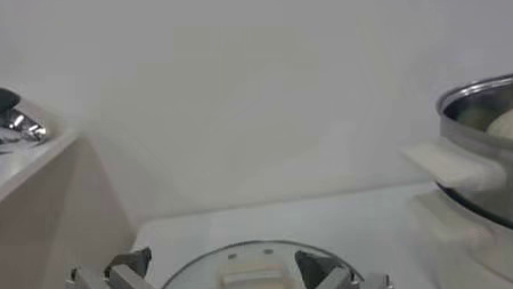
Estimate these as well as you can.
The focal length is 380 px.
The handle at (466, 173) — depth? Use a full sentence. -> The handle at (466, 173) appears at a camera distance of 303 mm.
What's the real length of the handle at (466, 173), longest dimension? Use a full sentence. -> A ruler laid along the handle at (466, 173) would read about 80 mm.
